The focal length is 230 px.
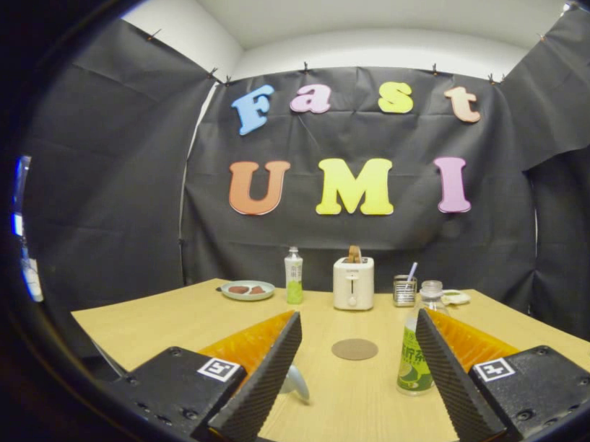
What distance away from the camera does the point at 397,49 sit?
3.515 ft

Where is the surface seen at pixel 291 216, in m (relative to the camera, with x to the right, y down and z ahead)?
(-0.017, -0.022, 1.051)

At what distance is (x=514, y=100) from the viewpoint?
614 millimetres

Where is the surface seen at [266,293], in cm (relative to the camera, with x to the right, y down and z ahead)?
(-11.4, 28.5, 78.0)

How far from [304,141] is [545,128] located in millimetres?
1146

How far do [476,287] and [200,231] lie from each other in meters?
1.36

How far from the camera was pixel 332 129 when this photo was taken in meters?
1.05

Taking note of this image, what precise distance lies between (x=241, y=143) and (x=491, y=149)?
1.27 m

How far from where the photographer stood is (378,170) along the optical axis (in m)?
0.97

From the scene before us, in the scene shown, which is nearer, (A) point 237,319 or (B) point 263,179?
(A) point 237,319

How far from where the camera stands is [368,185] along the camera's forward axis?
973 mm

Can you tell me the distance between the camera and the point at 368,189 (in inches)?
38.22

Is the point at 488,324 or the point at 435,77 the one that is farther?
the point at 435,77

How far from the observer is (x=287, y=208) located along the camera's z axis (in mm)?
1062

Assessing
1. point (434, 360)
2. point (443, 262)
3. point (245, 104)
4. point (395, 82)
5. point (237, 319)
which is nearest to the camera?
point (434, 360)

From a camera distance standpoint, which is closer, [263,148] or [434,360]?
[434,360]

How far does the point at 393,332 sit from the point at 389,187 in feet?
2.32

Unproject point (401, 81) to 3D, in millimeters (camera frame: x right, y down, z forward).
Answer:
(523, -917, 977)

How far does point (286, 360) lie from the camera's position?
0.348ft

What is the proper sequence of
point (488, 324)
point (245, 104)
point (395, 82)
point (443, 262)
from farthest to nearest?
1. point (245, 104)
2. point (395, 82)
3. point (443, 262)
4. point (488, 324)

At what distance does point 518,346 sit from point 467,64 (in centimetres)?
181.1

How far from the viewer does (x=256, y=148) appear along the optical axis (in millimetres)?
1148

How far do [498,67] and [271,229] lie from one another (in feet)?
6.52
